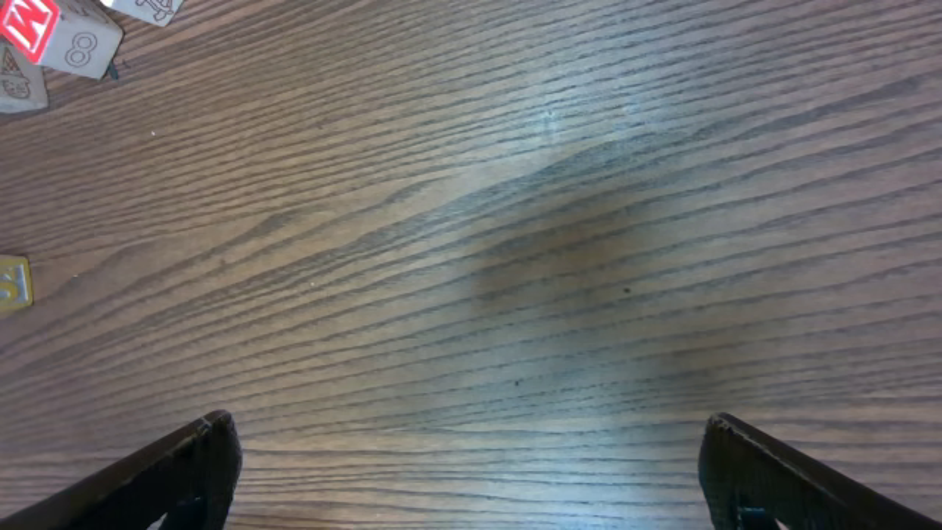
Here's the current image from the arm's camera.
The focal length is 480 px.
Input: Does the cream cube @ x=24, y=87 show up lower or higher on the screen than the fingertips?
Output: In the camera image, the cream cube @ x=24, y=87 appears higher than the fingertips.
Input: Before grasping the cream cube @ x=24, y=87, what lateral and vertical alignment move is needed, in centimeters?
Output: Go 24.1 cm left and 5.1 cm up.
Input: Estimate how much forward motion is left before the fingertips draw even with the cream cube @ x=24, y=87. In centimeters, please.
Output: Around 19.9 cm to go.
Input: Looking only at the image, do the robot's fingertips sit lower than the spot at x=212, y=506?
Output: No.
